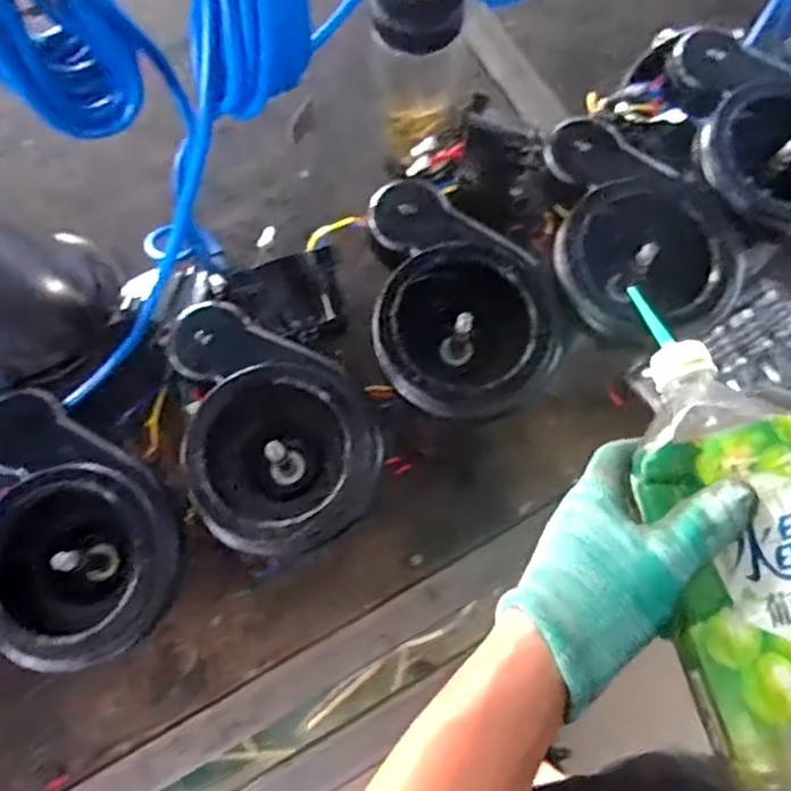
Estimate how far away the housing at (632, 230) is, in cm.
48.6
